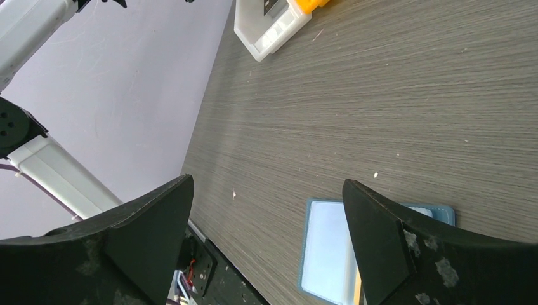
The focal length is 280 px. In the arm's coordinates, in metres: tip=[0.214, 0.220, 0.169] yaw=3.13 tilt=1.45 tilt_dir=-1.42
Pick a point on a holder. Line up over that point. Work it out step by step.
Holder: pixel (327, 245)
Spot straight below the gripper: (412, 225)
Gap right in the picture ≈ -0.087 m
Gap up in the picture ≈ -0.006 m
Picture right, in the arm's axes = (cos(yaw), sin(yaw)) = (cos(3.13), sin(3.13)) = (-1.000, 0.012)
Picture up, in the arm's axes = (-sin(yaw), cos(yaw)) = (-0.012, -1.000)
Move = gap right · picture right + gap up · picture up = -0.087 · (-1.000, 0.012) + (-0.006) · (-0.012, -1.000) = (0.087, 0.005) m
Target = tip + move = (0.214, 0.220) + (0.087, 0.005) = (0.301, 0.225) m
Distance to move = √(0.087² + 0.005²) = 0.087 m
Already lined up (within 0.02 m)? 0.087 ≥ 0.02, so no
